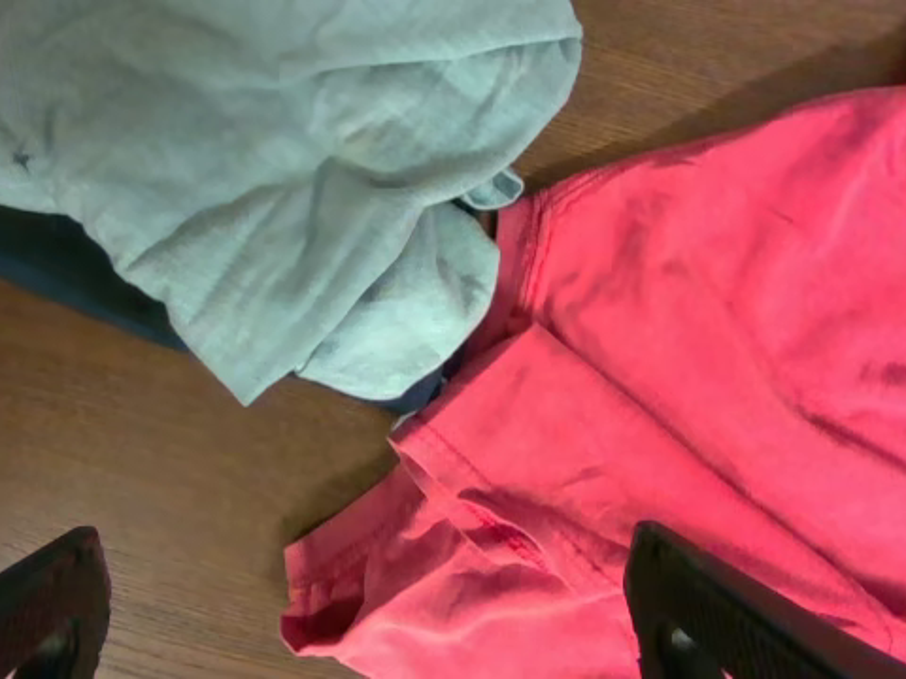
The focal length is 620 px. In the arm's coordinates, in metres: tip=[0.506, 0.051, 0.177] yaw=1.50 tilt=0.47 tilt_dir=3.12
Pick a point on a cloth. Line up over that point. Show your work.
Cloth: pixel (712, 385)
Spot straight below the gripper: (378, 419)
Offset right in the image ≈ 0.149 m
Offset up in the image ≈ 0.017 m
Image right, in the arm's axes = (cos(yaw), sin(yaw)) = (cos(1.50), sin(1.50)) = (0.071, 0.997)
Image up, in the arm's axes = (-sin(yaw), cos(yaw)) = (-0.997, 0.071)
Move = offset right × image right + offset up × image up = 0.149 × (0.071, 0.997) + 0.017 × (-0.997, 0.071) = (-0.006, 0.150) m
Goal = tip + move = (0.506, 0.051) + (-0.006, 0.150) = (0.500, 0.201) m
Length of the move = √((-0.006)² + 0.150²) = 0.150 m
Lined up to begin with (within 0.02 m)? 0.150 ≥ 0.02, so no
